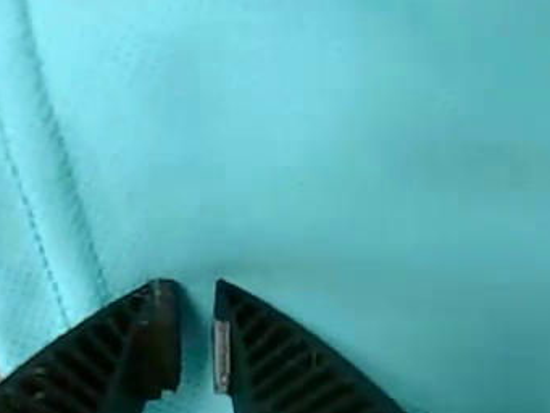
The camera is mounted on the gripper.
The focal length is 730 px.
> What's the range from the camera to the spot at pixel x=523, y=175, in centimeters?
about 12.1 cm
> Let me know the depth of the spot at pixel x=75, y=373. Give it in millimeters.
about 100 mm
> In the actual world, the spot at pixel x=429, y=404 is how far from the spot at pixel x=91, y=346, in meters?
about 0.059 m
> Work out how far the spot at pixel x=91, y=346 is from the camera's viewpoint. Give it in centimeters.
about 10.6 cm
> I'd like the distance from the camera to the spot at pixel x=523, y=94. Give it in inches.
about 4.6 in
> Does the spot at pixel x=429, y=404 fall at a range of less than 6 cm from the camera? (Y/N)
N
